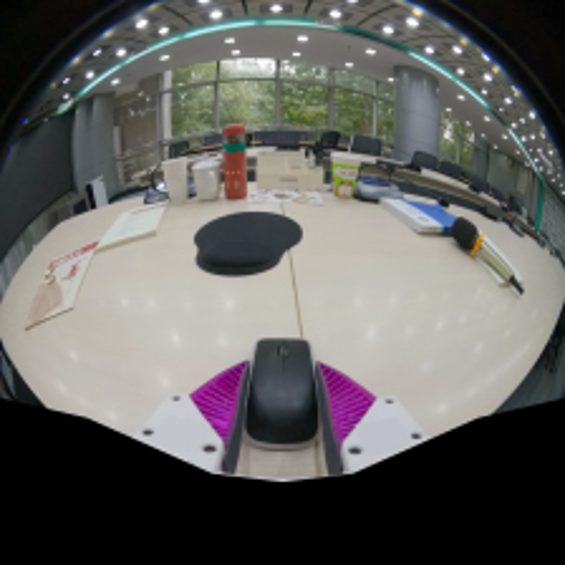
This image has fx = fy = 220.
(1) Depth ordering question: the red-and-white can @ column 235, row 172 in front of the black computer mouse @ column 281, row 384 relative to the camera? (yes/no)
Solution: no
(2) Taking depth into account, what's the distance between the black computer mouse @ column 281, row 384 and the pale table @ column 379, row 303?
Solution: 0.195 meters
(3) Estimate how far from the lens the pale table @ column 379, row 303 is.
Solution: 0.274 meters
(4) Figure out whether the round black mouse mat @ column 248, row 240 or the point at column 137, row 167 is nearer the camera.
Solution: the round black mouse mat @ column 248, row 240
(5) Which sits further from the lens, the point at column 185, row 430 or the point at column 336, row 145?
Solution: the point at column 336, row 145
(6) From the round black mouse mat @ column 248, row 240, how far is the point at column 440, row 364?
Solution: 0.352 meters
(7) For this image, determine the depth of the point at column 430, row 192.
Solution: 2.213 meters
